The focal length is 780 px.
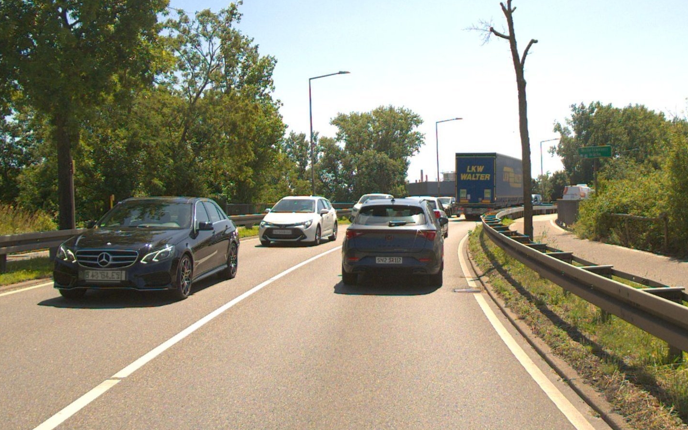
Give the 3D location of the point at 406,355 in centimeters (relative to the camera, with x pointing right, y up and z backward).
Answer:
(60, -128, -750)

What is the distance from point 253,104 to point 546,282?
23.9 meters

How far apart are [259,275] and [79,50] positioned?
7.61m

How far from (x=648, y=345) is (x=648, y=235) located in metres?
11.3

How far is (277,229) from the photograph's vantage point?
23138 mm

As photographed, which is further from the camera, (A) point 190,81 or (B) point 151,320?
(A) point 190,81

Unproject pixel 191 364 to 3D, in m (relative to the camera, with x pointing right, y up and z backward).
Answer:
(-1.39, -1.30, -7.22)

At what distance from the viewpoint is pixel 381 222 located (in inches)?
490

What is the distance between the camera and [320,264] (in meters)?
17.1

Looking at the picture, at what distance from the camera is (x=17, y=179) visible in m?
37.8

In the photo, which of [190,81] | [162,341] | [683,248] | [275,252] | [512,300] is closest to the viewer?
[162,341]

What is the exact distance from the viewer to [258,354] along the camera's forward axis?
7.60 meters

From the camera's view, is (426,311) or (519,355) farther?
(426,311)

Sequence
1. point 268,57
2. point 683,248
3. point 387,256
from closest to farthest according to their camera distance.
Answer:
1. point 387,256
2. point 683,248
3. point 268,57

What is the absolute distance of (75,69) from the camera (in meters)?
17.3

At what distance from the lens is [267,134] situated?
126 ft

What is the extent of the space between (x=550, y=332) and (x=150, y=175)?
81.9 ft

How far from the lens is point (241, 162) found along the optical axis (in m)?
35.0

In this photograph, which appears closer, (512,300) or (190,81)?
(512,300)

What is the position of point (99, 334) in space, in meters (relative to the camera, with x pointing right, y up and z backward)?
(-2.73, -1.26, -8.85)

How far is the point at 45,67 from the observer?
675 inches

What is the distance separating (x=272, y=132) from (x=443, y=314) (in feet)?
100

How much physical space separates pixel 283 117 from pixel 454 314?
3134 centimetres
